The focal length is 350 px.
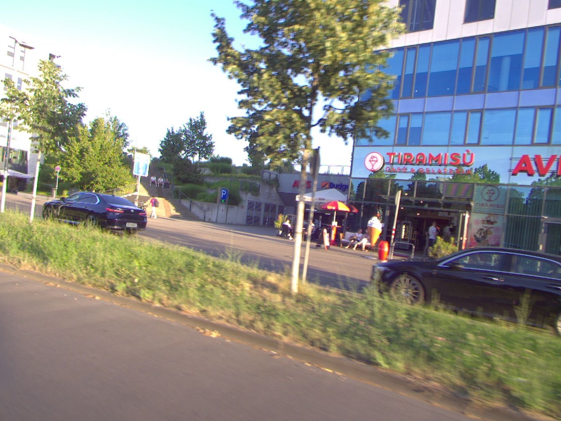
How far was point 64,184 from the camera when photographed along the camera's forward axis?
37110 millimetres

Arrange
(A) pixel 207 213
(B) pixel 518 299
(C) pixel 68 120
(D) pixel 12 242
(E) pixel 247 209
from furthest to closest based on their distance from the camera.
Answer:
1. (E) pixel 247 209
2. (A) pixel 207 213
3. (C) pixel 68 120
4. (D) pixel 12 242
5. (B) pixel 518 299

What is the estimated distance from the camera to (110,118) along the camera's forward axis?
40.0 meters

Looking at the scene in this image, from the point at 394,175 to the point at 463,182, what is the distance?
3303 millimetres

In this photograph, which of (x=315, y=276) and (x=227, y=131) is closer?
(x=227, y=131)

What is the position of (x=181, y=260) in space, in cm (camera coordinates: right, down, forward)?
(-215, 104, 755)

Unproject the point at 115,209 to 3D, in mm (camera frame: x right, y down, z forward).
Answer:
(-6255, -16, 13220)

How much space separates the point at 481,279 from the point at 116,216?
12047 millimetres

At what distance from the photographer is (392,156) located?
1830 cm

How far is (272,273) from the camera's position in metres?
8.96

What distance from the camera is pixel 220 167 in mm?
38624

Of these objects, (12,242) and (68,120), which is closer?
(12,242)

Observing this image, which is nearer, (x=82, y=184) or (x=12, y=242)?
(x=12, y=242)

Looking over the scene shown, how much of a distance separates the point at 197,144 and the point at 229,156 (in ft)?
20.9

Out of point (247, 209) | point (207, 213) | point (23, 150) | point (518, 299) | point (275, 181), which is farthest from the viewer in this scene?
point (23, 150)

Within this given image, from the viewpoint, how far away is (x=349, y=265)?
40.9 feet

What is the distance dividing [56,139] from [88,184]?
26.6m

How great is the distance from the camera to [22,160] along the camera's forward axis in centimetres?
6837

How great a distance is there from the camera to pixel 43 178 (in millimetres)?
41528

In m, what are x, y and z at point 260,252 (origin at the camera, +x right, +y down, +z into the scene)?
(-0.80, 1.60, 13.71)

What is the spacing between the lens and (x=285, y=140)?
6.09 metres

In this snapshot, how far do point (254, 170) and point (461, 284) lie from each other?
32178mm

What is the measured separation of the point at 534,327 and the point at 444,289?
1.48m
